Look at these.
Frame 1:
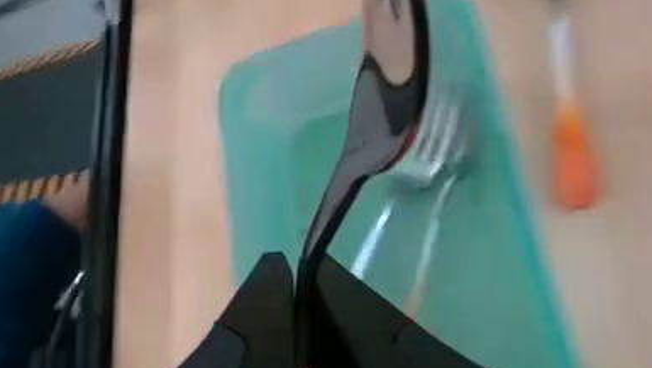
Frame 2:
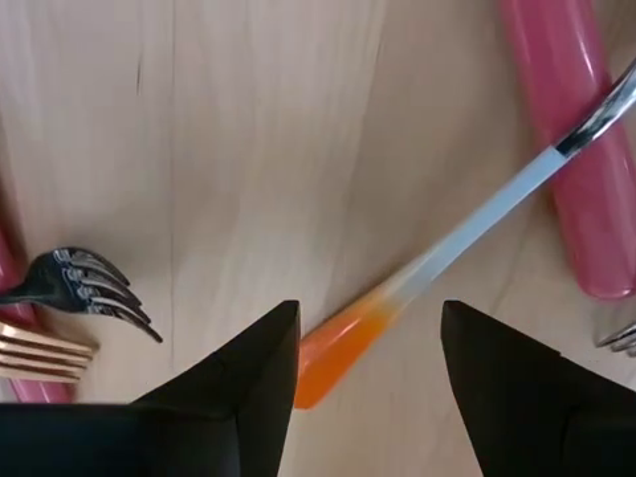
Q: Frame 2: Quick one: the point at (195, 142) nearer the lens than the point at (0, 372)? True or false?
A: True
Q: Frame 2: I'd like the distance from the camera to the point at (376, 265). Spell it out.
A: Twelve centimetres
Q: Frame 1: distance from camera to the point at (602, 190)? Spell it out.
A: Twenty-seven centimetres
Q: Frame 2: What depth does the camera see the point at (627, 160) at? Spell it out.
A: Nine centimetres
